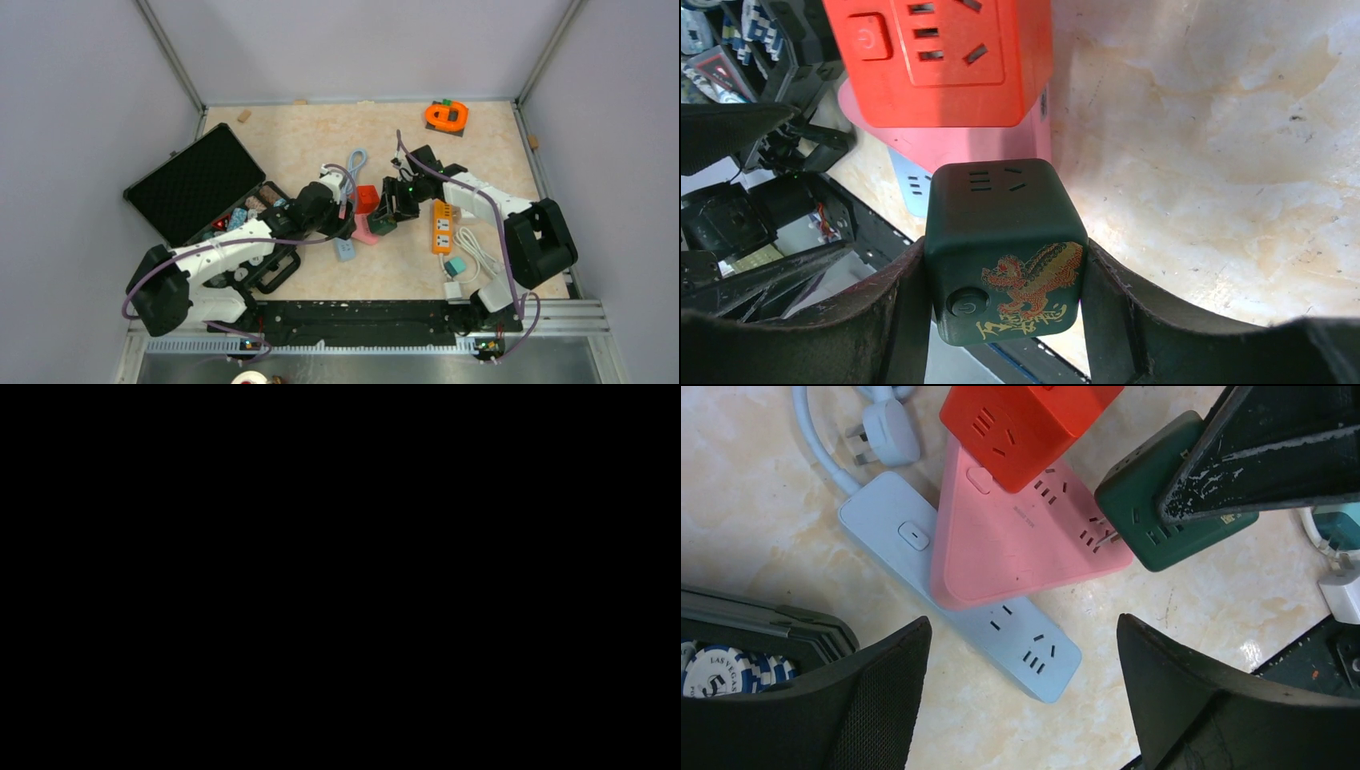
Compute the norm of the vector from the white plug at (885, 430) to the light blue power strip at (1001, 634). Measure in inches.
5
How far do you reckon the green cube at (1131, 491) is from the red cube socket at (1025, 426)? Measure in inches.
2
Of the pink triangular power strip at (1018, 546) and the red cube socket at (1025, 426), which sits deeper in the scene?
pink triangular power strip
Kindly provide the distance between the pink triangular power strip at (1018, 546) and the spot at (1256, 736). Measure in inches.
6
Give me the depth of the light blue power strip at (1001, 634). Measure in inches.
8
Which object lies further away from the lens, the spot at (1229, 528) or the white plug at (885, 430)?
white plug at (885, 430)
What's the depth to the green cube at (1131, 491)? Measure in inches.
7
